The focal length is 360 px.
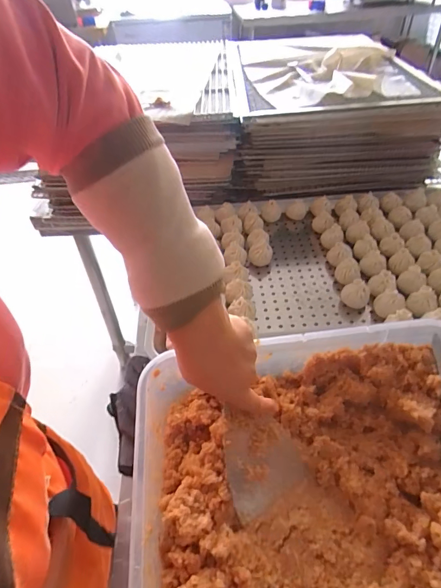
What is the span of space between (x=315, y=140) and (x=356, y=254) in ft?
0.815

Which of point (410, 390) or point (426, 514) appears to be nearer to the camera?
point (426, 514)

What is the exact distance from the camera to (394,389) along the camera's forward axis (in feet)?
1.396

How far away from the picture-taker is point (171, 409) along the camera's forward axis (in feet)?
1.479

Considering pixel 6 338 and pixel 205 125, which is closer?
pixel 6 338

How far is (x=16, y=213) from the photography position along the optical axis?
861 millimetres

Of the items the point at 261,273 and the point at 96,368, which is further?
the point at 96,368

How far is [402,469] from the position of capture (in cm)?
38.7

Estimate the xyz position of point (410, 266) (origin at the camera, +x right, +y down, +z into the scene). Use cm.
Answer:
(29.3, -4.4, 56.2)

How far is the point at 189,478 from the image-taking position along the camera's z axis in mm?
367

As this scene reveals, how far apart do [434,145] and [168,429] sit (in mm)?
710

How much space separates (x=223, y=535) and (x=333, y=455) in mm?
142

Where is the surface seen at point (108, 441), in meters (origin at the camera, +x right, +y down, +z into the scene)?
(-0.408, 0.532, 1.348)

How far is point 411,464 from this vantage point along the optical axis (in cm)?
39.1

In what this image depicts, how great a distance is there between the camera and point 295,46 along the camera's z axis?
1065 millimetres

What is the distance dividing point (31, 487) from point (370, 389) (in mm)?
356

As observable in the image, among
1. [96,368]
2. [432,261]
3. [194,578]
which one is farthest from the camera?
[96,368]

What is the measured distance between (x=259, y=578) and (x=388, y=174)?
29.17 inches

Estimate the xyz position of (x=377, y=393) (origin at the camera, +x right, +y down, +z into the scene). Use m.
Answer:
(0.184, 0.115, 0.434)

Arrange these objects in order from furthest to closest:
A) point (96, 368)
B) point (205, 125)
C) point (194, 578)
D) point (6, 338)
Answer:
point (96, 368)
point (205, 125)
point (194, 578)
point (6, 338)

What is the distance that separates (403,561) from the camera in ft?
1.138

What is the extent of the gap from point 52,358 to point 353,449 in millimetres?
1139

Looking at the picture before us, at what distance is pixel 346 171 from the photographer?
769mm
